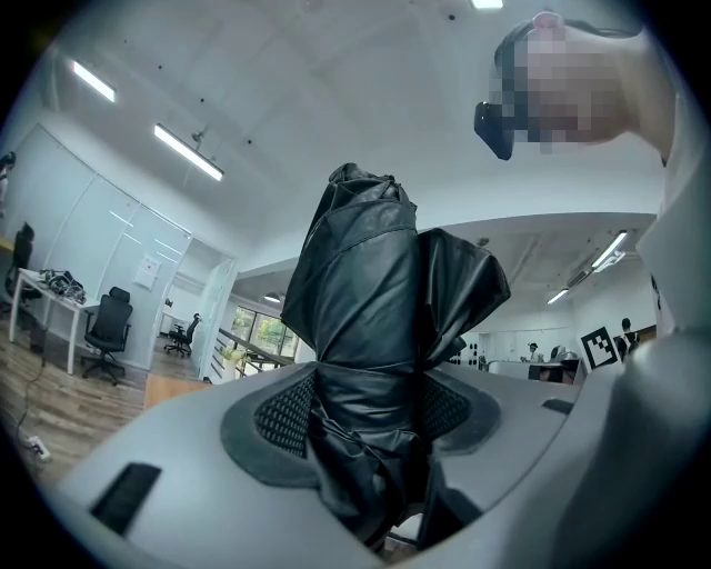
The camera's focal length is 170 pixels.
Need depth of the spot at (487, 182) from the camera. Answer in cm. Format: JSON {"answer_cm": 79.2}
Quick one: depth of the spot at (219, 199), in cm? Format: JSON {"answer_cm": 172.5}
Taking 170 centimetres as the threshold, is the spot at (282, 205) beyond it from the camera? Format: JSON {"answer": true}
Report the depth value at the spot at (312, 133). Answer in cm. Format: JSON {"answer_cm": 124.7}
